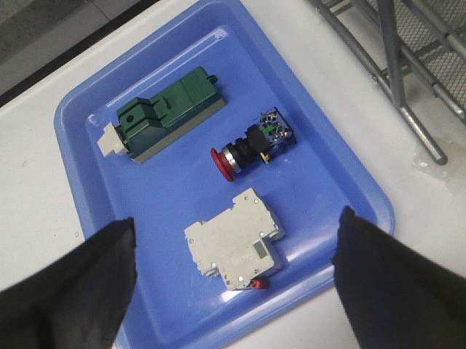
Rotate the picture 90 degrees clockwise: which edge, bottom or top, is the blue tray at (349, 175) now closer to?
bottom

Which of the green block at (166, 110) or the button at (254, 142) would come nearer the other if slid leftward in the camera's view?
the button

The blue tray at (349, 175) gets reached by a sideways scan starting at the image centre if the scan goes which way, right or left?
right

